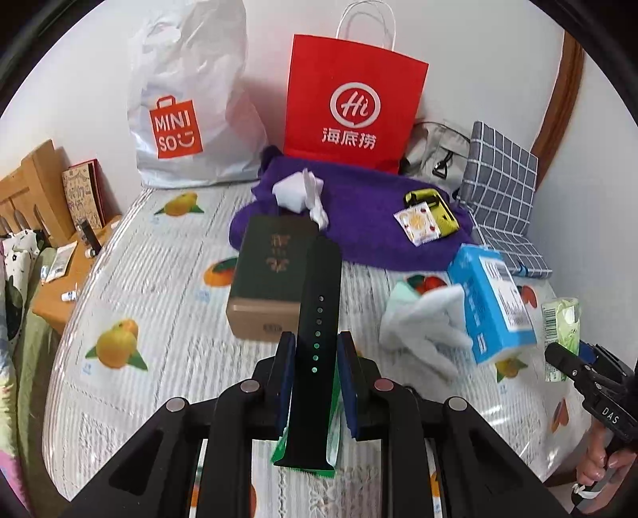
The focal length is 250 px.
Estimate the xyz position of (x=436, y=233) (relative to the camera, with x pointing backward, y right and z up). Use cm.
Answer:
(-36.1, 19.7, 7.1)

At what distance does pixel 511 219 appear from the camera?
1.406 ft

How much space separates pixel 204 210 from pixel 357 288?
25.6 centimetres

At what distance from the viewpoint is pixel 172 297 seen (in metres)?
0.248

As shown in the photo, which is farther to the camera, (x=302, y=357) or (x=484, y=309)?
(x=484, y=309)

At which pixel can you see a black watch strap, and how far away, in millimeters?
(319,311), 123 millimeters

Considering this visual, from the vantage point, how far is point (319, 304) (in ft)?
0.409

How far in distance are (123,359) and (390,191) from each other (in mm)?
495

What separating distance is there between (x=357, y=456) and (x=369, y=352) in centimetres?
11.0

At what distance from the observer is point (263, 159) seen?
397 mm

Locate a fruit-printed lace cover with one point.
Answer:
[159, 318]

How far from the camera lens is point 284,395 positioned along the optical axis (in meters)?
0.075

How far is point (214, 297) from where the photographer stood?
0.850 ft

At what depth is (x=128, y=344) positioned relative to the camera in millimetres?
203

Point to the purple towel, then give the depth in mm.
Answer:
(359,215), 381 mm

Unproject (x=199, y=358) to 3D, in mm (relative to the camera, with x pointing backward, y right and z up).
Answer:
(-213, -114, -80)

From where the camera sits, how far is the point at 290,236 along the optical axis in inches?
9.60

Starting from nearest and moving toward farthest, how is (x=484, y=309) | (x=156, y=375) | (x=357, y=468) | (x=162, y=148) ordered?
(x=357, y=468) < (x=156, y=375) < (x=484, y=309) < (x=162, y=148)

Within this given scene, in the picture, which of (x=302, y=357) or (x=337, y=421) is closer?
(x=302, y=357)

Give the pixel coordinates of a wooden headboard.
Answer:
(24, 191)

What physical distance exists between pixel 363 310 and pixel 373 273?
0.059 metres
